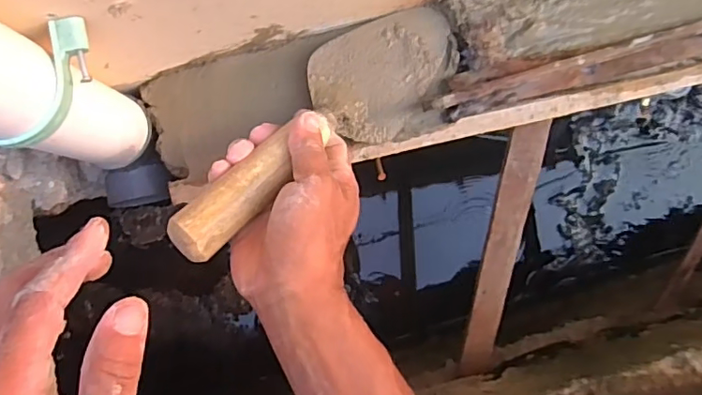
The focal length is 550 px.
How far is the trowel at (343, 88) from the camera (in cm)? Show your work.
Endpoints: (167, 226), (455, 37)
Real span ≈ 24.4 cm
Span in pixels = √((455 - 167)² + (226 - 37)²) = 344 px
Distance from the camera = focal length · real span / span in pixels = 550 · 24.4 / 344 = 39.0 cm
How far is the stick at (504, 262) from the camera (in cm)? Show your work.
Endpoints: (532, 123), (469, 376)
Real span ≈ 26.1 cm
Span in pixels = √((532 - 469)² + (376 - 123)²) = 261 px
Distance from the camera = focal length · real span / span in pixels = 550 · 26.1 / 261 = 55.0 cm
